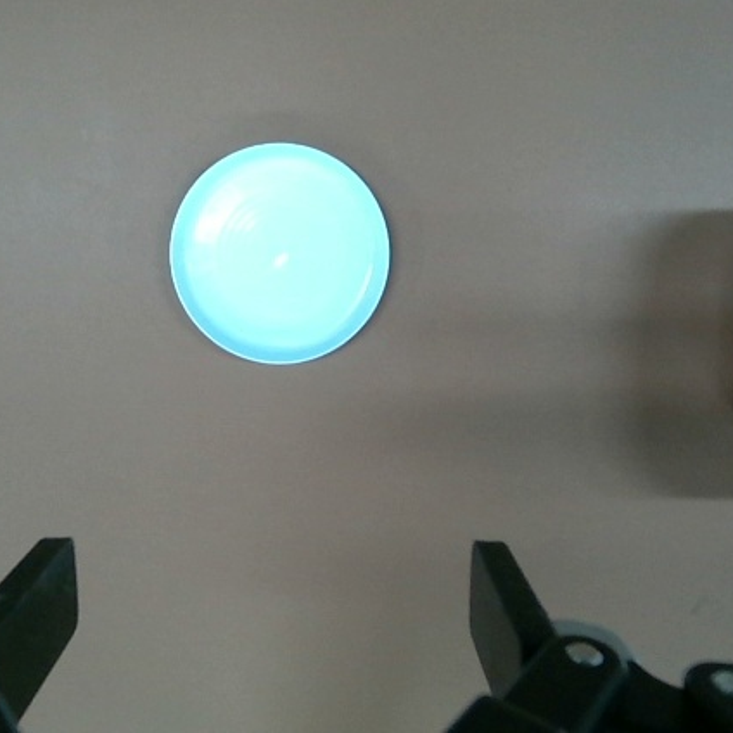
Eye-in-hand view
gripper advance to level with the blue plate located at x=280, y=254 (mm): 424
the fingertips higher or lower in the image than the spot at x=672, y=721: higher
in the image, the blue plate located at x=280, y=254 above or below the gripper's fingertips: above
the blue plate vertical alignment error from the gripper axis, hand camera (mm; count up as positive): 86
